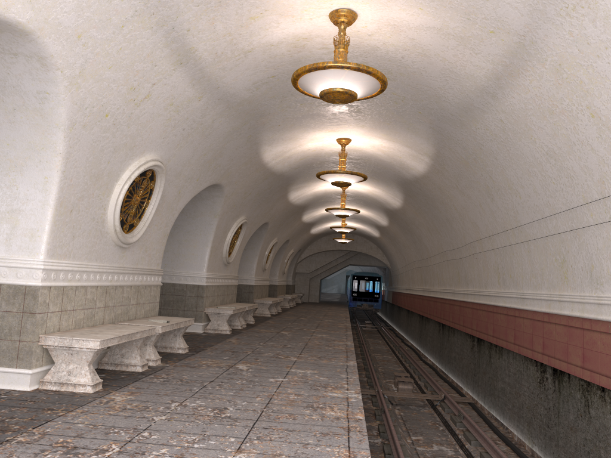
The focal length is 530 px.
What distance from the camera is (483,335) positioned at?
400 inches

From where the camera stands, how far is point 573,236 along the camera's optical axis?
6.11 metres

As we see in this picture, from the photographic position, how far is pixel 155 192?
23.6 feet

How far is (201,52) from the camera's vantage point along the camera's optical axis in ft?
18.5

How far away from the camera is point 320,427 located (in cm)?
432

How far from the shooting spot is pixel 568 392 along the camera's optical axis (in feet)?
21.2

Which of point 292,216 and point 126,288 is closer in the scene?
point 126,288

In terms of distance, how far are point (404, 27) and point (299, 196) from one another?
393 inches

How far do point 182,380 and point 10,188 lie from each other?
267 centimetres

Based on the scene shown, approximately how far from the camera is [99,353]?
17.0 ft

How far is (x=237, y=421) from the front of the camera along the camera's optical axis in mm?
4341

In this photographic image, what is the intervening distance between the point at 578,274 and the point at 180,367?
4921mm

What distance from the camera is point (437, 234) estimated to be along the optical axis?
13.7 meters

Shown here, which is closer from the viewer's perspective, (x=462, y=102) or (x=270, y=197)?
(x=462, y=102)

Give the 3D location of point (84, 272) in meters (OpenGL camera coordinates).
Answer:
(-2.46, -0.49, -5.88)

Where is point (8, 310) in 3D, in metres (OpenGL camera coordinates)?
(-2.83, -0.78, -5.04)

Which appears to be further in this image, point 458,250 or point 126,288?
point 458,250

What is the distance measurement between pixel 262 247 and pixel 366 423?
9359 mm

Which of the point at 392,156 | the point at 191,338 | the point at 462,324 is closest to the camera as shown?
the point at 191,338

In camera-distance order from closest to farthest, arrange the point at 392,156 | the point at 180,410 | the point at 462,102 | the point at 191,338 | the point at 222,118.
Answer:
the point at 180,410 → the point at 462,102 → the point at 222,118 → the point at 191,338 → the point at 392,156

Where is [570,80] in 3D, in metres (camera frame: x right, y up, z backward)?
(2.39, 1.34, -4.79)

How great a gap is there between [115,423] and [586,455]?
507 centimetres

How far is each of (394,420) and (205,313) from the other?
454 cm
